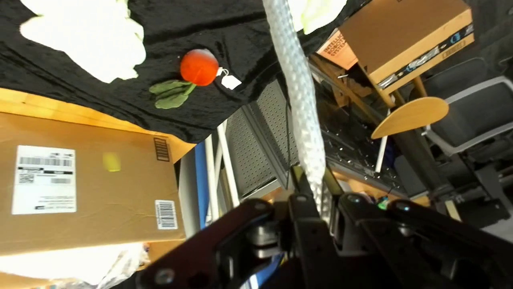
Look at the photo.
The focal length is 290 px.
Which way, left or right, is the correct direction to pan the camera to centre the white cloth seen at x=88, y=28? Left.
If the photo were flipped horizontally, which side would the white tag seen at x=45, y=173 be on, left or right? Right.
